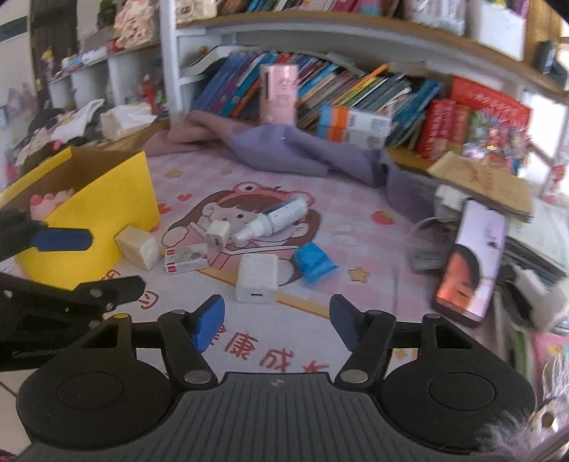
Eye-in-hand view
<question>Split the photo with one vertical cut so the lit phone at 469,263 and the small white plug at 217,233 land in different parts: is the lit phone at 469,263 in the right or left part?</question>
<answer>right</answer>
<question>Reading this image like a line of English text, which would you reach first, the larger white charger at 257,279 or the lit phone at 469,263?</question>
<answer>the larger white charger</answer>
<question>Is the horizontal gap from the yellow cardboard box at 107,199 to the right edge bigger than half the image width?</question>
<answer>yes</answer>
<question>Would it be wrong to deny that the red-and-white packet at 187,261 is to the right of the white spray bottle at 274,219, from the camera's perspective?</question>
<answer>no</answer>
<question>Which half of the photo should I crop off to remove the cream block at 139,247, left or right?</question>
<answer>left</answer>
